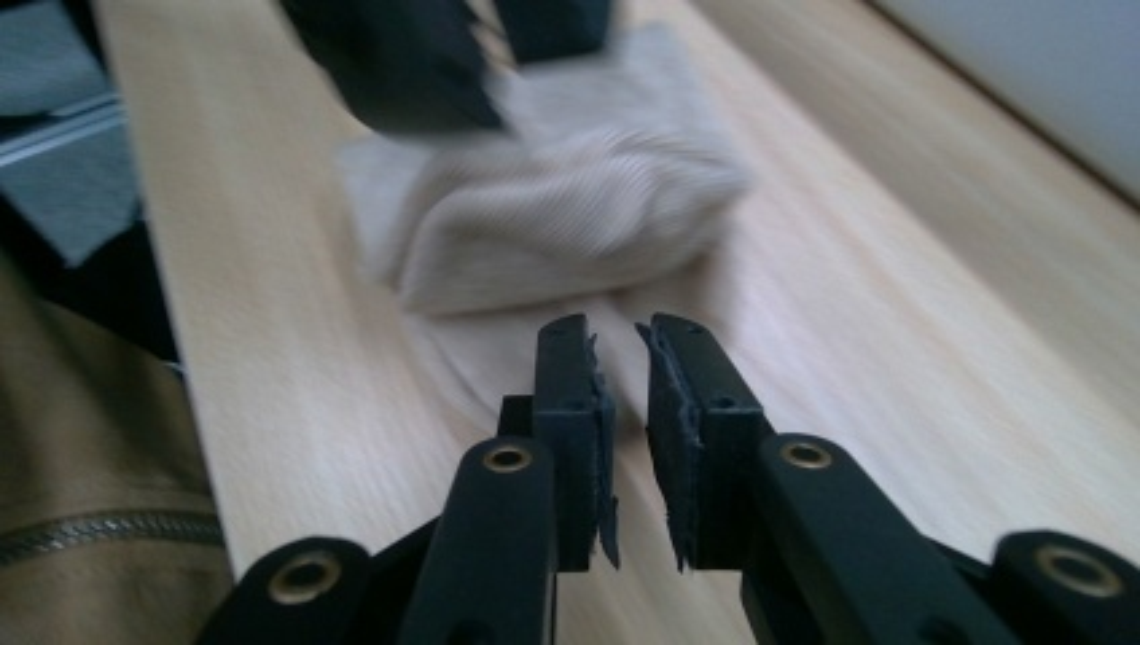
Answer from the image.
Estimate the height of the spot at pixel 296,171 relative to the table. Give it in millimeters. 0 millimeters.
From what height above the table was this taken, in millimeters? 123 millimeters.
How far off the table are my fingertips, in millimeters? 20 millimeters.
